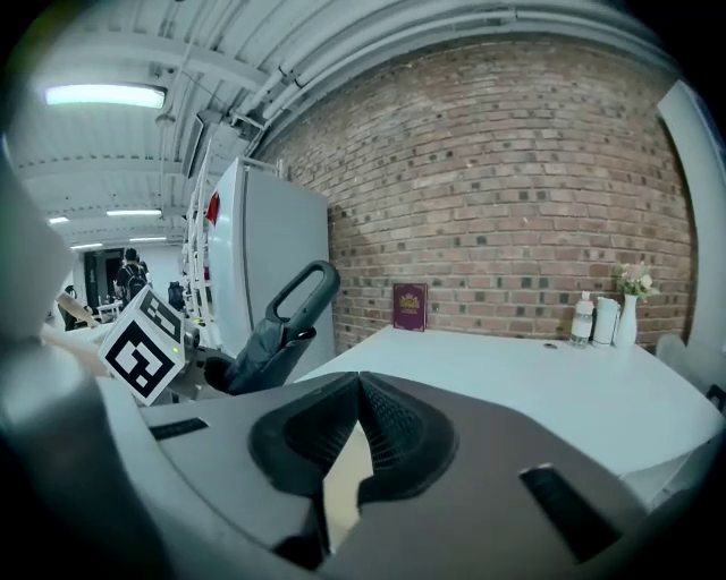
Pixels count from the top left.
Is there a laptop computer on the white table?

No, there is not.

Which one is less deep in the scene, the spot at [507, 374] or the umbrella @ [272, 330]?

The umbrella @ [272, 330].

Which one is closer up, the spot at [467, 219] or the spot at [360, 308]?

The spot at [467, 219].

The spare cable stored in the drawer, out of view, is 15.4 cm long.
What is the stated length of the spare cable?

15.4 cm

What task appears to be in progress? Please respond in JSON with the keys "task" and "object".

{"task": "handling an object with grippers beside a table", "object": "dark folded umbrella with a looped handle"}

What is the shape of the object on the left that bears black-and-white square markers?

A cube

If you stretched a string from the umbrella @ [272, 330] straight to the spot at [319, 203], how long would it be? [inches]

37.1 in.

